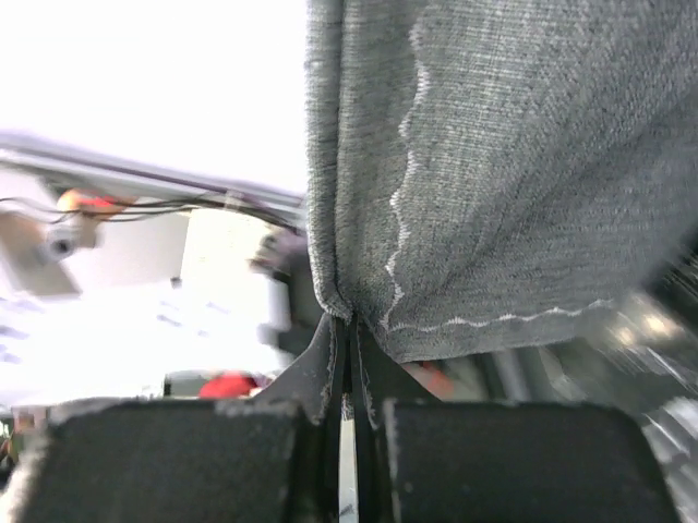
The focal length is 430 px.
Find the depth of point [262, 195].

About 65.9 centimeters.

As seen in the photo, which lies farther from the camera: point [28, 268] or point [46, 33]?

Point [28, 268].

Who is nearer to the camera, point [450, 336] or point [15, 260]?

Point [450, 336].

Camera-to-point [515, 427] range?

About 3.2 centimeters.

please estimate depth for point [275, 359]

About 26.7 centimeters.

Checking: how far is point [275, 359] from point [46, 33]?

About 39.0 centimeters.

